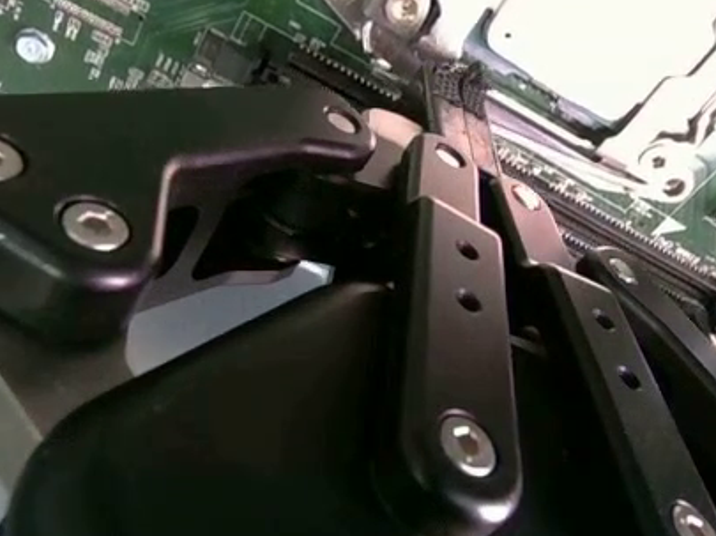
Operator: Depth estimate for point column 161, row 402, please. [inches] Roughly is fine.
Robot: Estimated at 3 in.
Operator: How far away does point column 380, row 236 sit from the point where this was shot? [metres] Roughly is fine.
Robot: 0.12 m.
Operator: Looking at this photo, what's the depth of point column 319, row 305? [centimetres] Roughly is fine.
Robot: Point column 319, row 305 sits about 9 cm away.
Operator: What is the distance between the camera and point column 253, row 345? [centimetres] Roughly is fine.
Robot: Depth: 8 cm.
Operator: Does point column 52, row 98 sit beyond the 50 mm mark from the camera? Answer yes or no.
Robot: Yes.
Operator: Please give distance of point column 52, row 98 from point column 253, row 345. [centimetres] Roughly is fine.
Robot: They're about 4 cm apart.
